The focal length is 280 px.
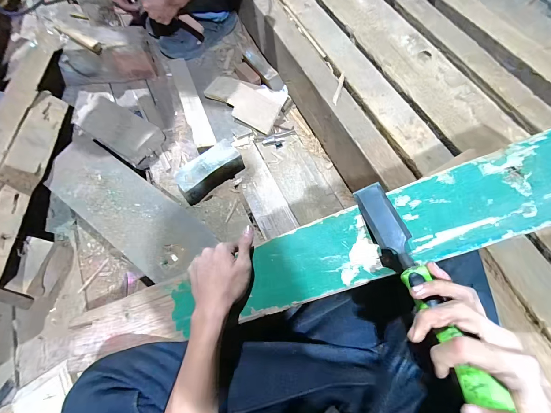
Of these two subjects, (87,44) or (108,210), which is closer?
(108,210)

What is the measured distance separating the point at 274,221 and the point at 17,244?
1.751ft

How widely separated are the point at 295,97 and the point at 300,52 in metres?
0.11

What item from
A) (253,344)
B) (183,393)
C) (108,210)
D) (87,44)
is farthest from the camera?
(87,44)

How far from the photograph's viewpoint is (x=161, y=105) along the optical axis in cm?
82.5

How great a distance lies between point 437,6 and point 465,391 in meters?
0.93

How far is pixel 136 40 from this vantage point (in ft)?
2.57

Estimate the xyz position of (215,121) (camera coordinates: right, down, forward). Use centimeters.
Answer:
(-16.2, -22.8, 74.9)

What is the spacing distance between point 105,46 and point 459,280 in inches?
38.60

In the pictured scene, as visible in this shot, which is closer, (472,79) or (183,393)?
(183,393)

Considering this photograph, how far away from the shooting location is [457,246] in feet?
1.04

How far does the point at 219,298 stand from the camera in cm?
36.6

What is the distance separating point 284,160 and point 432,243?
0.45m

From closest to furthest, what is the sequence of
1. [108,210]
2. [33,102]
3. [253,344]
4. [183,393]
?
1. [183,393]
2. [253,344]
3. [108,210]
4. [33,102]

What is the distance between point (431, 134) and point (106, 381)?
2.220 ft

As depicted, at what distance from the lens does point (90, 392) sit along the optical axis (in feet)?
1.14

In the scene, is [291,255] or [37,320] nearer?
[291,255]

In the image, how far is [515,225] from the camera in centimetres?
30.2

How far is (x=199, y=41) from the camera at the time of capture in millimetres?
891

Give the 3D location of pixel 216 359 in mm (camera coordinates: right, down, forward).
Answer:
(-74, 192, 350)

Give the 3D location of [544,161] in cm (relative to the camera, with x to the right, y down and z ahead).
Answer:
(29.7, -4.9, 30.7)

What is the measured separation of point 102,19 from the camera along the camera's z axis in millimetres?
976

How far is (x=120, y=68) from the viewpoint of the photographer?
834 mm
